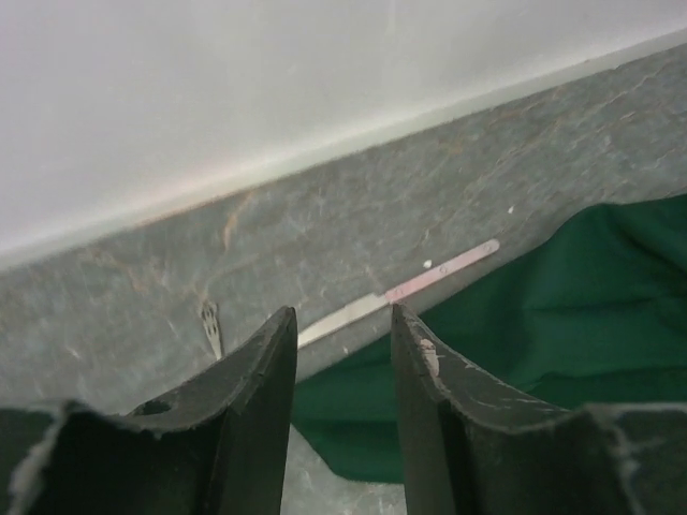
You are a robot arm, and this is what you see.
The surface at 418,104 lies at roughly 50.6 cm from the camera.
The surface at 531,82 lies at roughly 50.8 cm from the camera.
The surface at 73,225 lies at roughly 51.6 cm from the camera.
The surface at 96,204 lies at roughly 50.5 cm from the camera.
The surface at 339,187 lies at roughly 48.9 cm from the camera.
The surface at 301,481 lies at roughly 38.1 cm from the camera.
